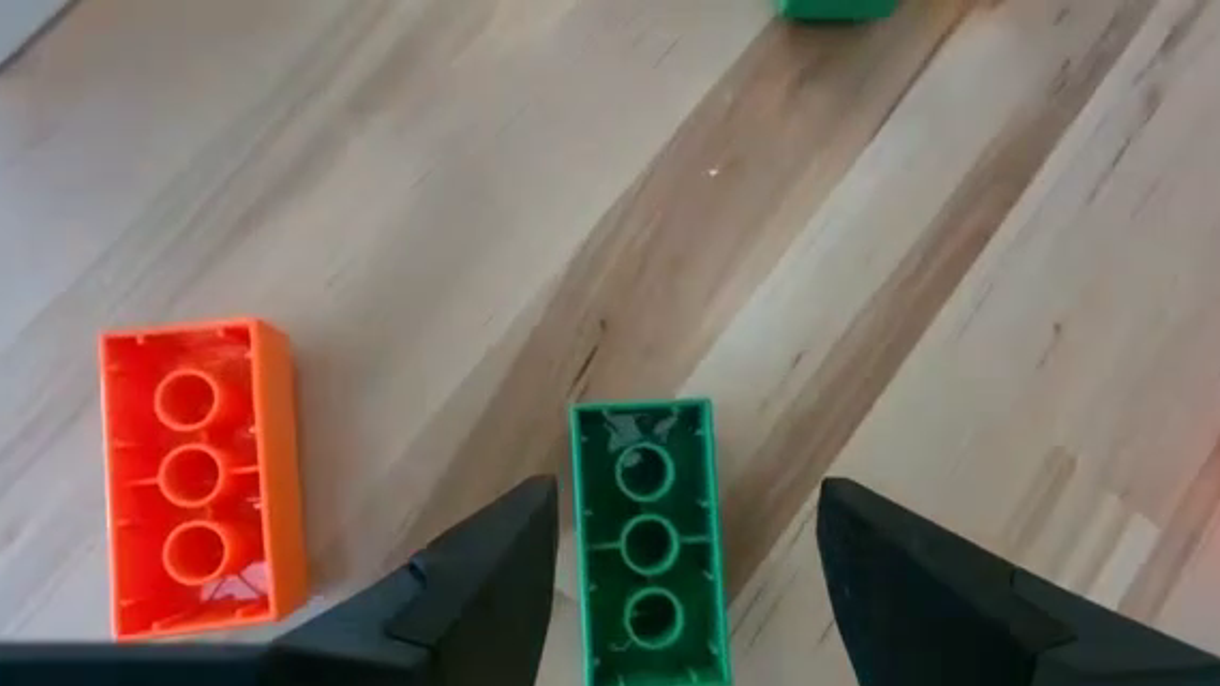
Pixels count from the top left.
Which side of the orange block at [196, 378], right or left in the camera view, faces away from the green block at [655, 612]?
left

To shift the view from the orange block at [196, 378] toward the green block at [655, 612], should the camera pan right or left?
right

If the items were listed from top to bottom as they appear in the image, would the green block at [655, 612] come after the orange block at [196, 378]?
yes

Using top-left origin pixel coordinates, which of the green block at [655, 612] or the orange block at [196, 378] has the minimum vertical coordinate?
the orange block

